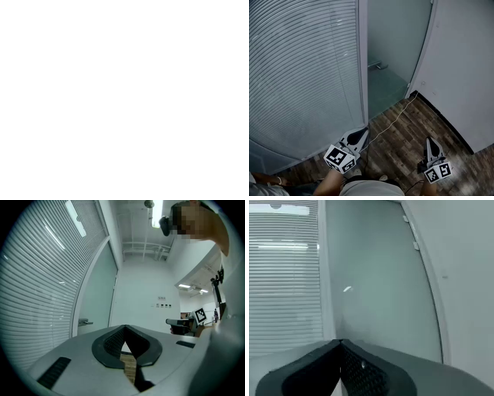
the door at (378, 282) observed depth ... 0.928 m.
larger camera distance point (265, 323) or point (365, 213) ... Point (365, 213).
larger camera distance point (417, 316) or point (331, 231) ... Point (417, 316).
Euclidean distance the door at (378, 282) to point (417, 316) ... 0.405 m.
